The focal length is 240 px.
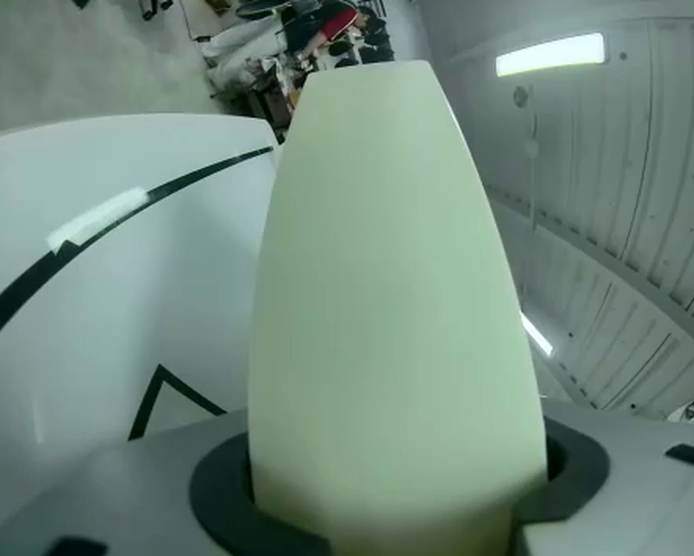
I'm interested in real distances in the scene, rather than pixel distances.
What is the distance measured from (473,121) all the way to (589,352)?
3.542 meters

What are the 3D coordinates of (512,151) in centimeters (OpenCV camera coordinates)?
(195.1, -158.7, 224.2)

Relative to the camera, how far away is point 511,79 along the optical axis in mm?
1699

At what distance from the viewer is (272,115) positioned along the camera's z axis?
223.2 centimetres

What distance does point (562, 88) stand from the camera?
1.164 m

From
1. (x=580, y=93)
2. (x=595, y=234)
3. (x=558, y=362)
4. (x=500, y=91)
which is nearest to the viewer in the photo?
(x=580, y=93)

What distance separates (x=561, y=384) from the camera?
2310 mm

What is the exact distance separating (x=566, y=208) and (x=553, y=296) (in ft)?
4.065

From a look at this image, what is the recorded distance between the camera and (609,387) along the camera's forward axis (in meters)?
1.521

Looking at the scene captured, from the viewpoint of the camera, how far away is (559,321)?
231.5 cm

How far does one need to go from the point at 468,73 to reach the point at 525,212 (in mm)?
2109

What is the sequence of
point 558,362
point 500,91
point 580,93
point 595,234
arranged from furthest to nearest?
point 558,362
point 500,91
point 595,234
point 580,93

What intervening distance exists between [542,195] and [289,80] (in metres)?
2.816

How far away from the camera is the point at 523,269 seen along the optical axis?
9.456ft

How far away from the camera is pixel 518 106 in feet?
4.697

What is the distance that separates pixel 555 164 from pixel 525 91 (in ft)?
2.678

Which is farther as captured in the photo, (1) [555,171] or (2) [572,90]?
(1) [555,171]

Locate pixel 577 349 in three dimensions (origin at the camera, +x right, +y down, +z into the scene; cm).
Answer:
(282.8, 93.4, 204.9)

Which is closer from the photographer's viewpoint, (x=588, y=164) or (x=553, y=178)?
(x=588, y=164)

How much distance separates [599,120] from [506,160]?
1489mm

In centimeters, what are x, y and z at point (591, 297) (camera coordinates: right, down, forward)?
(251.8, 21.5, 167.8)

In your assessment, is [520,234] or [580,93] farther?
[520,234]

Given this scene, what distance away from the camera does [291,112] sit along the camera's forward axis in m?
1.785
